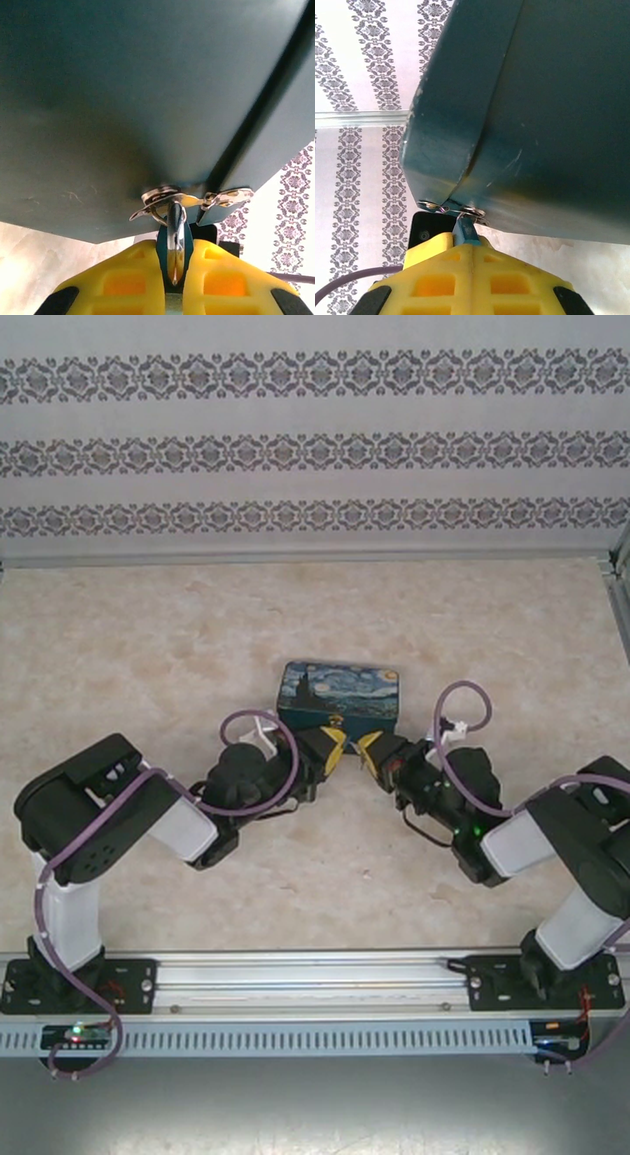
Find the depth of the point at <47, 237>. Report lengths in millimetres. Number only.
206
Does the point at <162, 159> fall at a range of less than 40 mm from the camera?
No.
what is distance of the point at <175, 137> to the camera
Report lengths in millimetres. Number only.
63
Is it the case that the point at <310, 218> is closer to the camera than the tiny teal padlock at pixel <175, 233>?
No.
